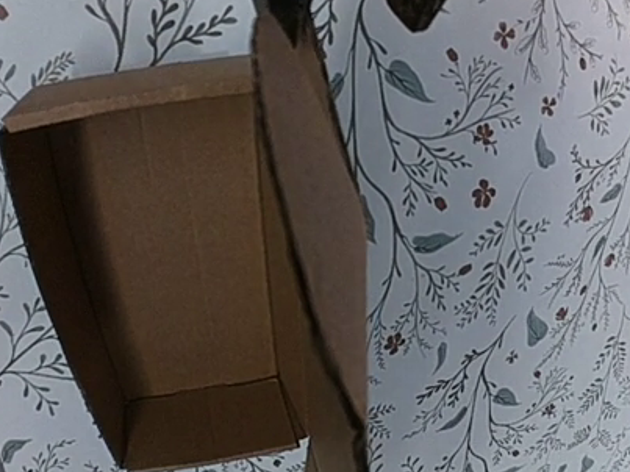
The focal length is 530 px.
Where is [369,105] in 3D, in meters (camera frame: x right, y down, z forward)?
(0.027, -0.066, 0.262)

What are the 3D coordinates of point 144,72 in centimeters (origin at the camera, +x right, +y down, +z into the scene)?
(-6.9, -6.5, 20.0)

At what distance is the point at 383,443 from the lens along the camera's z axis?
0.35 meters

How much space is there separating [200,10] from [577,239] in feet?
0.92

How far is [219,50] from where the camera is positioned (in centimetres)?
23.2

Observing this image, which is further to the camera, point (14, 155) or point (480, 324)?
point (480, 324)

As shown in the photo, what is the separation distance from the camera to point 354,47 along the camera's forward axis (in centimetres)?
24.9

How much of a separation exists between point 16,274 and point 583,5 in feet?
1.16

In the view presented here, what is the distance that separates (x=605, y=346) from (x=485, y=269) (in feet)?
0.56

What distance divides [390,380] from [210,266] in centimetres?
14.6

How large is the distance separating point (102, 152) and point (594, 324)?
36.7 cm

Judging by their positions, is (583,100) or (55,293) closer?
(55,293)

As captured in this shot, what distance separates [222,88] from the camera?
172 mm

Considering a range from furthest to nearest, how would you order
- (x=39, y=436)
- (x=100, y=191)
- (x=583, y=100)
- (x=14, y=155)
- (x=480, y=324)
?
1. (x=480, y=324)
2. (x=583, y=100)
3. (x=39, y=436)
4. (x=100, y=191)
5. (x=14, y=155)

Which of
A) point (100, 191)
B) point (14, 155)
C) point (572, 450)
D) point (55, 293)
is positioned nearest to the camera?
point (14, 155)

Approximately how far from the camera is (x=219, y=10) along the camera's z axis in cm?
22.4

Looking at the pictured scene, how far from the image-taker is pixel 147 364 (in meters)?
0.27

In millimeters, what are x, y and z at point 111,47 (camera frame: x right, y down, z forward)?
(-91, -83, 216)

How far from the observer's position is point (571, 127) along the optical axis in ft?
1.00

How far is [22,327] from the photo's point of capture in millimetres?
247

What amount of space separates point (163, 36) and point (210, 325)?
0.472 feet

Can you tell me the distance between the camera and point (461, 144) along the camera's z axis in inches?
11.23

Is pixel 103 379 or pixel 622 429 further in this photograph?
pixel 622 429
